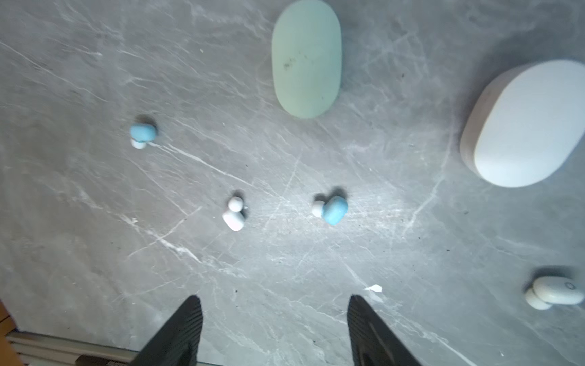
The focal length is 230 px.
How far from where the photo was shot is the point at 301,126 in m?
0.169

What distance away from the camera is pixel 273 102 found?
0.548 ft

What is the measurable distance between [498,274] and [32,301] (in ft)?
2.027

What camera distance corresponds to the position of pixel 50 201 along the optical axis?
0.259 metres

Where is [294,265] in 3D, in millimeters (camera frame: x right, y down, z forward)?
(0, 71, 213)

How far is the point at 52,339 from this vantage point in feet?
1.252

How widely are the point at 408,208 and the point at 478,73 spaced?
0.087m

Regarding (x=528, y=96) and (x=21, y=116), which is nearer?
(x=528, y=96)

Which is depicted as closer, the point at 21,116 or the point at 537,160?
the point at 537,160

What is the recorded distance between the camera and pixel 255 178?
19.1 centimetres

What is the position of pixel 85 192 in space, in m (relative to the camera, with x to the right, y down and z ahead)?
(-0.235, 0.010, 0.240)

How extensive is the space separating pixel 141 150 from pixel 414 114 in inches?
9.02

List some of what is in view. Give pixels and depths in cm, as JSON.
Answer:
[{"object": "loose earbuds", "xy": [334, 210], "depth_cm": 17.1}]

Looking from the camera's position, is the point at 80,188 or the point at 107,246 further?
the point at 107,246

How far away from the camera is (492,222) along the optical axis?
166 millimetres

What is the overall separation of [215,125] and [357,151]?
0.113 metres

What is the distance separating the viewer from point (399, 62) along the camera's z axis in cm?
14.5

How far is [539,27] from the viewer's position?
129mm
